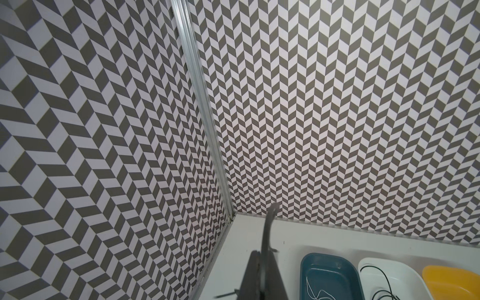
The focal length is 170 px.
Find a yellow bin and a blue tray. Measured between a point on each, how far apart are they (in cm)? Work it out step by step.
Yellow bin: at (452, 283), depth ≈ 49.8 cm
Blue tray: at (332, 274), depth ≈ 55.1 cm
Gap in the image plane ≈ 34.3 cm
Depth gap = 55.1 - 49.8 = 5.3 cm
Distance = √(gap in the image plane² + depth gap²) = √(34.3² + 5.3²) = 34.7 cm
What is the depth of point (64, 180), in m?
0.257
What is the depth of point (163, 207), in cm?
45.1
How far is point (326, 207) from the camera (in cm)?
72.1
